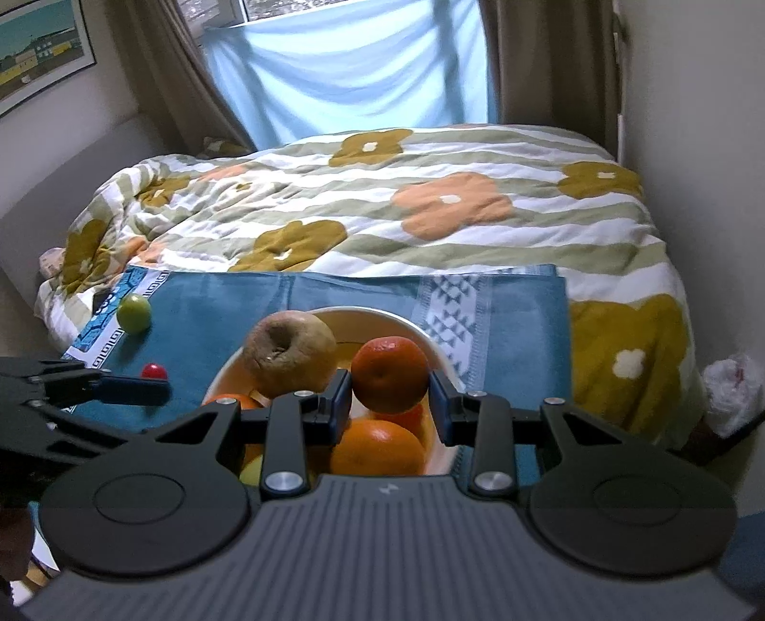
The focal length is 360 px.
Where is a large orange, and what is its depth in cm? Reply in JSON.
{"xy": [388, 369], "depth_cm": 13.7}
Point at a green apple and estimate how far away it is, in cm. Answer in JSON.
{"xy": [134, 311], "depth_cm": 37.3}
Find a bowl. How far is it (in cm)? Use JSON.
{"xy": [354, 326], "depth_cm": 30.5}
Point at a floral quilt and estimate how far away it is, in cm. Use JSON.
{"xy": [466, 197], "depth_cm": 81.6}
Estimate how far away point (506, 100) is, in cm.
117.2
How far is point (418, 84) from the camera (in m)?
1.35
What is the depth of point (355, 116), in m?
1.50
